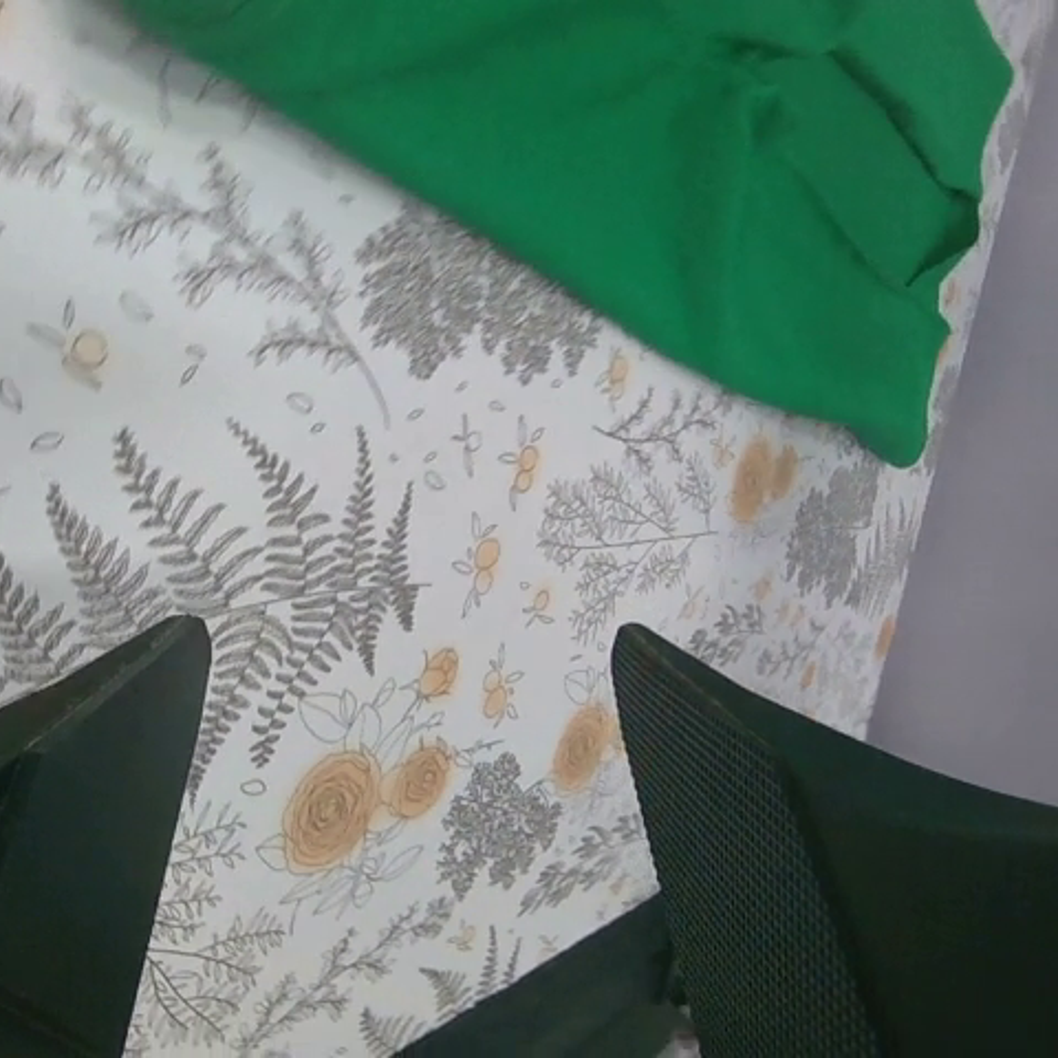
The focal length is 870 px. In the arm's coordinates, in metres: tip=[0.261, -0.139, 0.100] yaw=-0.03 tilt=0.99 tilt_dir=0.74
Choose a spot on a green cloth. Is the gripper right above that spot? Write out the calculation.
Green cloth: pixel (743, 177)
Spot straight below the gripper: (148, 551)
Offset right in the picture ≈ 0.238 m
Offset up in the picture ≈ 0.104 m
Picture right, in the arm's axes = (cos(yaw), sin(yaw)) = (cos(-0.03), sin(-0.03)) = (1.000, -0.030)
Picture up, in the arm's axes = (-sin(yaw), cos(yaw)) = (0.030, 1.000)
Move = offset right × picture right + offset up × picture up = 0.238 × (1.000, -0.030) + 0.104 × (0.030, 1.000) = (0.241, 0.097) m
New position = tip + move = (0.261, -0.139) + (0.241, 0.097) = (0.502, -0.042) m
Length of the move = √(0.241² + 0.097²) = 0.260 m
Lined up (within 0.02 m)? 0.260 ≥ 0.02, so no
